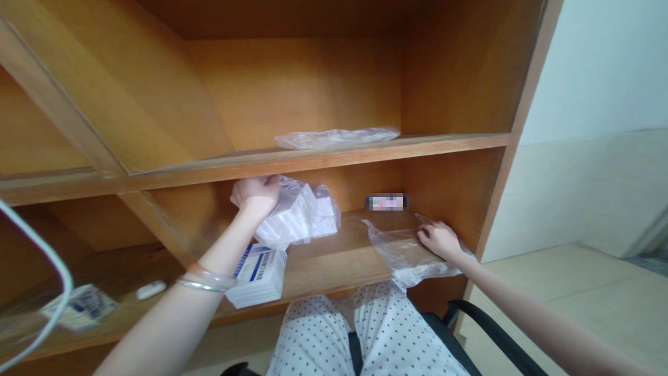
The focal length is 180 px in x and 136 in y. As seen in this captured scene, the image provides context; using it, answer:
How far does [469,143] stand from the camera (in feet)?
0.867

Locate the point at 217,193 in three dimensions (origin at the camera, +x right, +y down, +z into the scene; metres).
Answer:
(-0.236, 0.015, 0.393)

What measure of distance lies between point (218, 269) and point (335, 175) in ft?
1.579

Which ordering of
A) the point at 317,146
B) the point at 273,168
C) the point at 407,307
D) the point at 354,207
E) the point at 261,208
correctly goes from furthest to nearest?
1. the point at 354,207
2. the point at 407,307
3. the point at 317,146
4. the point at 261,208
5. the point at 273,168

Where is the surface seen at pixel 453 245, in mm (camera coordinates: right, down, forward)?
(261, 166, 376)

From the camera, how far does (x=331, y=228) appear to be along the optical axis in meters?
0.550

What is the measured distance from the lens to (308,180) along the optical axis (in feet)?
2.108

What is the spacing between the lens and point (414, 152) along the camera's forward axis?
0.253m

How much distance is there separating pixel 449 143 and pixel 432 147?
30 mm

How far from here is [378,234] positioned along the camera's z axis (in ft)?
1.642

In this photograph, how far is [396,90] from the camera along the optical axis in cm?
53.4

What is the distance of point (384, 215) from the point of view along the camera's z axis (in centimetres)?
61.8

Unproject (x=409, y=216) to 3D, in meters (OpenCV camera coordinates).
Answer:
(0.251, 0.128, 0.591)

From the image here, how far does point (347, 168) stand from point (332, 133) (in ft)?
1.052

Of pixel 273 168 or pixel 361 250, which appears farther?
pixel 361 250

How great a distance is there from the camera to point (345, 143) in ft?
1.052

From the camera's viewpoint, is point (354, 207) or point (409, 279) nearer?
point (409, 279)

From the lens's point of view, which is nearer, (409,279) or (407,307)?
(409,279)

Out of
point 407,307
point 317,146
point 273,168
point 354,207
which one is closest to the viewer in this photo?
point 273,168

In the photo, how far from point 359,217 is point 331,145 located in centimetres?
38.4

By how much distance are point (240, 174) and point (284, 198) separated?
10.9cm

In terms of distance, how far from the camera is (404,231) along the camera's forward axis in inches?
20.27

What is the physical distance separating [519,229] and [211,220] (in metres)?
1.256
